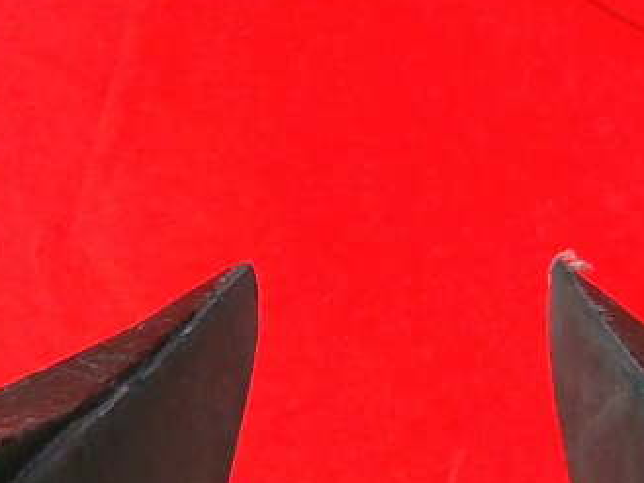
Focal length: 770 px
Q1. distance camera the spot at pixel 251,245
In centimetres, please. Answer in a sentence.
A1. The spot at pixel 251,245 sits 28.7 cm from the camera.

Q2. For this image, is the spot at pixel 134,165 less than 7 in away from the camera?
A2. No

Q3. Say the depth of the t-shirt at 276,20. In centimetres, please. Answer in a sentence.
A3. The t-shirt at 276,20 lies at roughly 28.7 cm from the camera.

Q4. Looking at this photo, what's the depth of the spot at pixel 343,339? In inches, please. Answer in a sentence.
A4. The spot at pixel 343,339 appears at a camera distance of 10.7 in.

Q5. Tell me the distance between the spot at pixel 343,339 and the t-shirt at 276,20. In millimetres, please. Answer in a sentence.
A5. In the real scene, the spot at pixel 343,339 and the t-shirt at 276,20 are separated by 119 mm, point to point.

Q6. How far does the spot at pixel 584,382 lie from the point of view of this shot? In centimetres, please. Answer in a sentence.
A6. The range from the camera to the spot at pixel 584,382 is 11.0 cm.

